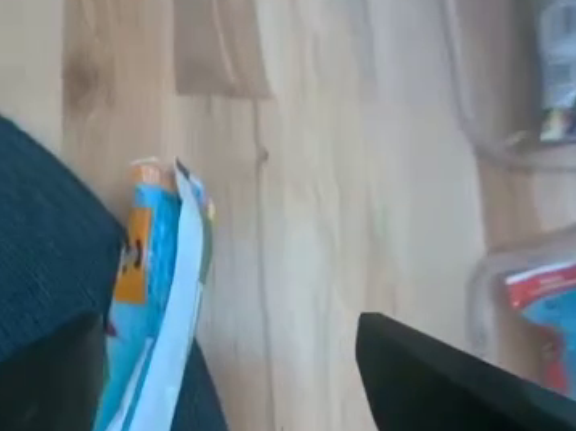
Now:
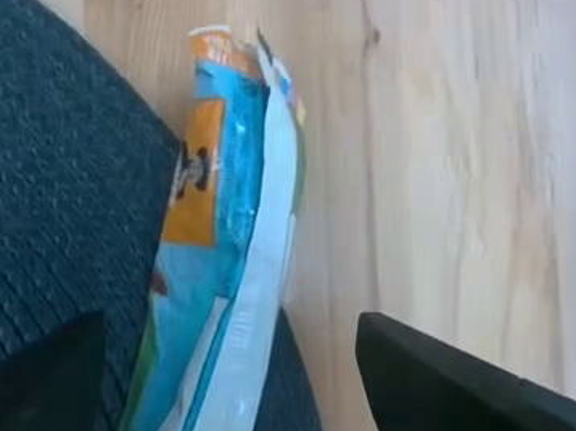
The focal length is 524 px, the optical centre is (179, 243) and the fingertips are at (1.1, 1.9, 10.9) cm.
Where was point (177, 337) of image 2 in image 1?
[121, 365]
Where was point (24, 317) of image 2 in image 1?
[15, 354]
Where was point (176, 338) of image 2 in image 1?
[120, 365]
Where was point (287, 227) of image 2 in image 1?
[195, 290]
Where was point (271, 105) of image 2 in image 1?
[183, 210]
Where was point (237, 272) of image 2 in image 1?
[159, 321]
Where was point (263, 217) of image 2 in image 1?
[175, 286]
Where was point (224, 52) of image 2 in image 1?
[153, 176]
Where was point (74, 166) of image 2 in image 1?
[53, 248]
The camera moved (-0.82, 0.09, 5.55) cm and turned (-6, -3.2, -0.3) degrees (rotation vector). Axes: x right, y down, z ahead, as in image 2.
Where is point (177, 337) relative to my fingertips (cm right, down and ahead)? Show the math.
Match in image 1: (121, 365)
Lens distortion: small
With the camera's turn undone = (121, 365) rotated by (6, 3.2, 0.3) degrees = (151, 308)
Parallax in y = 308 - 337 = -29 px
Pixels from centre = 308 - 243 = 65 px
Depth = (focal length * move down - pixels from centre * move ahead) / parallax = (524 * 0.09 - 65 * 5.55) / (-29) = (47.16 - 360.75) / (-29) = -313.59 / (-29) = 10.8 cm
Right of the camera = (x - centre x) * depth / focal length = (177 - 179) * 10.8 / 524 = 0.0 cm
Down from the camera = (y - centre y) * depth / focal length = (337 - 243) * 10.8 / 524 = 1.9 cm
From the fingertips = (right, down, depth) - fingertips = (0.0, 1.9, 10.8) - (1.1, 1.9, 10.9) = (-1.1, 0.0, -0.1) cm
Would the fingertips close on that exact spot? yes
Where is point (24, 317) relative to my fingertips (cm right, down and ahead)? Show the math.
Match in image 1: (15, 354)
Lens distortion: small, but the parallax is too slight for a reliable depth
Depth: about 12.1 cm
Right of the camera = (x - centre x) * depth / focal length = (24 - 179) * 12.1 / 524 = -3.6 cm
Down from the camera = (y - centre y) * depth / focal length = (317 - 243) * 12.1 / 524 = 1.7 cm
From the fingertips = (right, down, depth) - fingertips = (-3.6, 1.7, 12.1) - (1.1, 1.9, 10.9) = (-4.7, -0.2, 1.2) cm
Would the fingertips close on that exact spot? maybe
